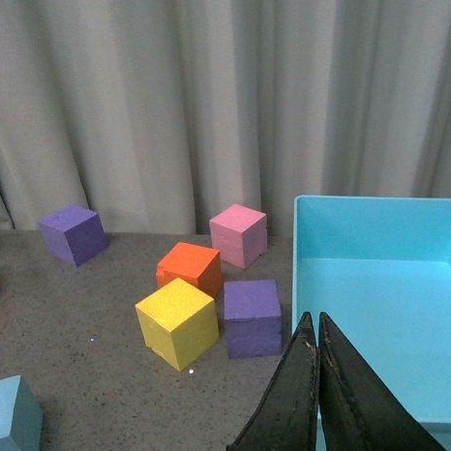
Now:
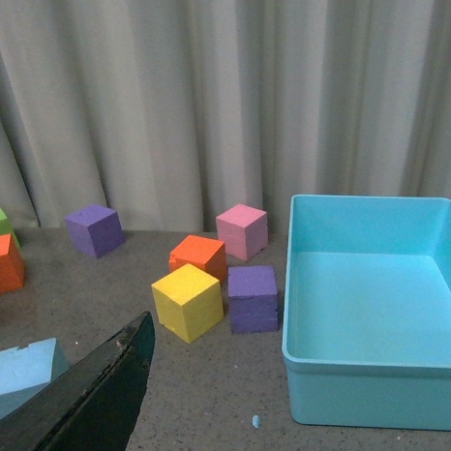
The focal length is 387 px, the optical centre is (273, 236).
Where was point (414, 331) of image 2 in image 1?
[436, 353]
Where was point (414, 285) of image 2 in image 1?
[432, 297]
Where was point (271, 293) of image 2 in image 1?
[274, 315]
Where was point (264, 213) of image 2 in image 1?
[263, 215]
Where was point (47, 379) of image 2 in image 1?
[7, 432]
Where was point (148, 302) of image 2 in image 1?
[133, 320]
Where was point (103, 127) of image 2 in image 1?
[80, 118]
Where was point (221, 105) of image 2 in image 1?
[214, 94]
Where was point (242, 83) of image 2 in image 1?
[238, 69]
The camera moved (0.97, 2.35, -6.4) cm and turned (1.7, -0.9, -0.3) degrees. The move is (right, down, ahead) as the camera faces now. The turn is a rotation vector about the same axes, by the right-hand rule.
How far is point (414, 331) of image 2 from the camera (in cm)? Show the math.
In image 1: (436, 353)
Lens distortion: small
Corrected for the turn = (436, 353) rotated by (-1.7, 0.9, 0.3) degrees = (444, 367)
Disparity in y = 367 - 331 = 36 px
Pixels from centre = 367 - 236 = 131 px
Depth = (focal length × move down - pixels from centre × move ahead) / disparity = (387 × 2.35 - 131 × (-6.4)) / 36 = (909.45 - (-838.4)) / 36 = 1747.85 / 36 = 48.6 cm
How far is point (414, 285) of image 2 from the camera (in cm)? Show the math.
In image 1: (432, 297)
Lens distortion: small
Corrected for the turn = (432, 297) rotated by (-1.7, 0.9, 0.3) degrees = (440, 310)
Disparity in x = 440 - 414 = 26 px
Pixels from centre = 440 - 273 = 167 px
Depth = (focal length × move right - pixels from centre × move ahead) / disparity = (387 × 0.97 - 167 × (-6.4)) / 26 = (375.39 - (-1068.8)) / 26 = 1444.19 / 26 = 55.5 cm
